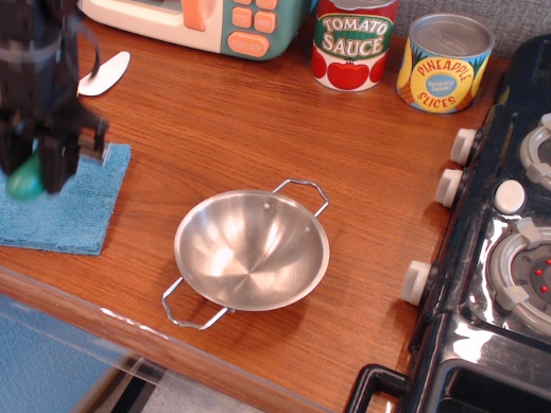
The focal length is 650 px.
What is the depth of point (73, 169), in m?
0.437
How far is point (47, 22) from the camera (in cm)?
35.9
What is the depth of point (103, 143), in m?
0.401
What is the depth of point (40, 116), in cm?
38.7
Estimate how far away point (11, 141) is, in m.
0.418
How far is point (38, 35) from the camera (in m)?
0.354
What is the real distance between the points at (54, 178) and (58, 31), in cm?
9.4
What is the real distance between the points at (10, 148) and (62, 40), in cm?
8.3
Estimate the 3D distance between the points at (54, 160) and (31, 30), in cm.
8.6
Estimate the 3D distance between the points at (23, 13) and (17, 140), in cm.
10.8
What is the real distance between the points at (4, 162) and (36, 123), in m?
0.038
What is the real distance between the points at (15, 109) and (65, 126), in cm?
3.1
